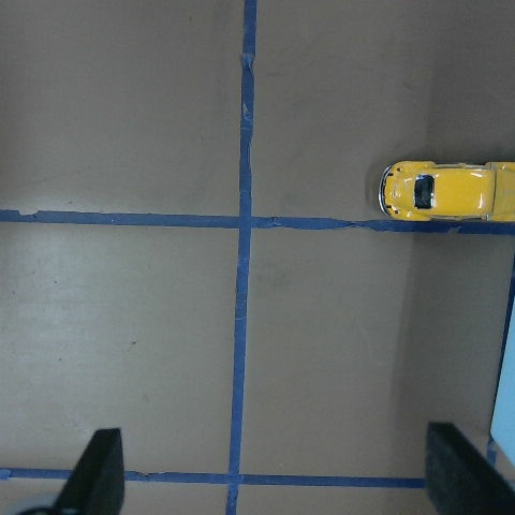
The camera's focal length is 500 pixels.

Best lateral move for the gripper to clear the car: left.
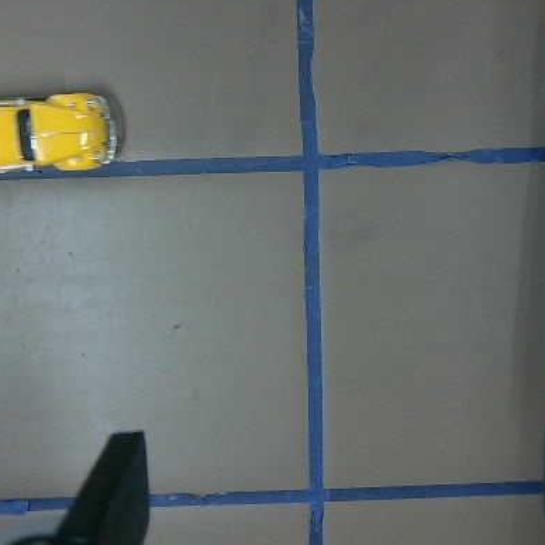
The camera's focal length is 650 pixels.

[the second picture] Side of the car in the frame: left.
